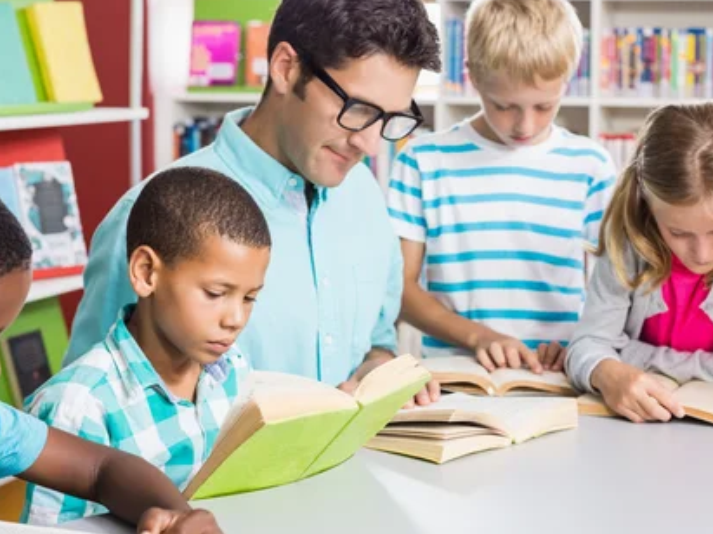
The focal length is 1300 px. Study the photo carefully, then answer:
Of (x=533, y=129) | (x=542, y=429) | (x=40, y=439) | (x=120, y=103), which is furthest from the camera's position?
(x=120, y=103)

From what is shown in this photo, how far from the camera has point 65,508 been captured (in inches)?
59.9

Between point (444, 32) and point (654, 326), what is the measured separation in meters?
2.80

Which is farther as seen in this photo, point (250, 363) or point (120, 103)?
point (120, 103)

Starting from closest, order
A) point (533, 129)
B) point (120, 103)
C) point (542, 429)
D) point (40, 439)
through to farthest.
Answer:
point (40, 439)
point (542, 429)
point (533, 129)
point (120, 103)

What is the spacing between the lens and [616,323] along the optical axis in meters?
2.04

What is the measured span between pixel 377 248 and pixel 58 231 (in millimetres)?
1760

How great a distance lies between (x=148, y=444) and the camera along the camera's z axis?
1.56 metres

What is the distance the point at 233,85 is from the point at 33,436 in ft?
12.3

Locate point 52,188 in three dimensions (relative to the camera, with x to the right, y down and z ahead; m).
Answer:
(-0.84, -0.22, 3.62)

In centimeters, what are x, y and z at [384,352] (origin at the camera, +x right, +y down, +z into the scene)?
(5, 14, 216)

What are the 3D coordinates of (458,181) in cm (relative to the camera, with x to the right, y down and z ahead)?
(19, -16, 246)

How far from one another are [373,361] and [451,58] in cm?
283

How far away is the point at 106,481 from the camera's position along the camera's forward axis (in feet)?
4.60

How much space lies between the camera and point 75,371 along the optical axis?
1543 millimetres

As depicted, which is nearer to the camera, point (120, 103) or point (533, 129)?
point (533, 129)

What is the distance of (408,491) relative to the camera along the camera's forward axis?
1.51m

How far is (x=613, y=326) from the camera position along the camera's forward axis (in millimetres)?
2043

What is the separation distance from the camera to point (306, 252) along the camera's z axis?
6.37 feet

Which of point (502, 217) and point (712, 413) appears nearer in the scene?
point (712, 413)

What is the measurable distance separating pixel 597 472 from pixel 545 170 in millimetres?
950

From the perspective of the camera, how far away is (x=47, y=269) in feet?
11.7

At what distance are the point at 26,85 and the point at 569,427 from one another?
2188 mm
